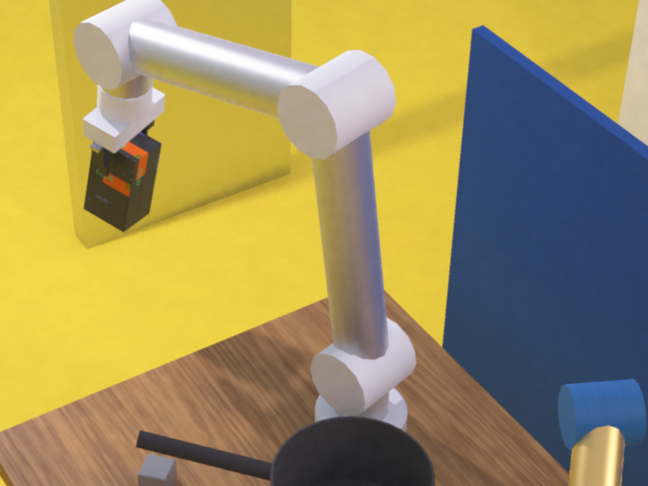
Camera distance of the box at x=125, y=183?
2.13 m
By what amount is the spot at pixel x=200, y=29 deeper than the spot at pixel x=507, y=323?
1.14 m
Is the cube at x=157, y=471 or the spot at pixel x=296, y=247 the nearer one?
the cube at x=157, y=471
